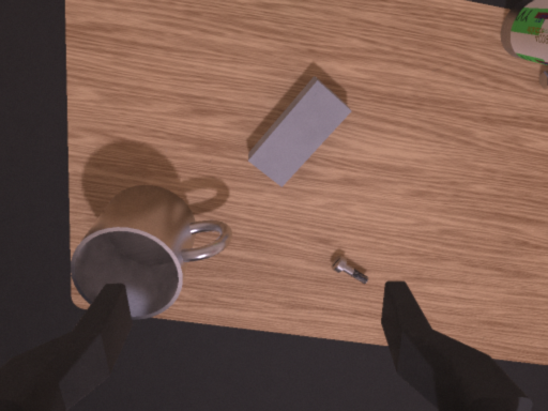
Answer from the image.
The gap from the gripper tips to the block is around 7.9 in.
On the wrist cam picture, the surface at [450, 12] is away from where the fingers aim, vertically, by 3.8 in up.
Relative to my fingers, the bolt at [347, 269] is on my right.
